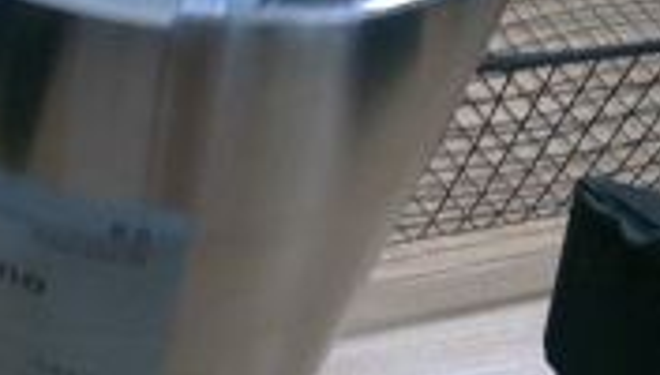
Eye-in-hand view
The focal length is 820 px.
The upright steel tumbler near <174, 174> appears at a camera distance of 8.5 cm.
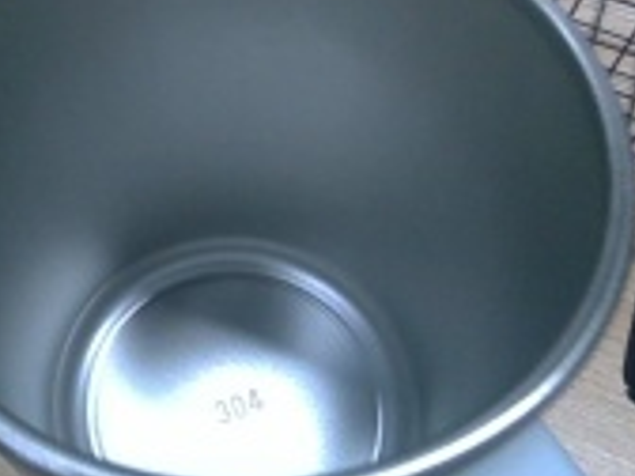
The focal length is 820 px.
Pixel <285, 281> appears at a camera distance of 16.1 cm.
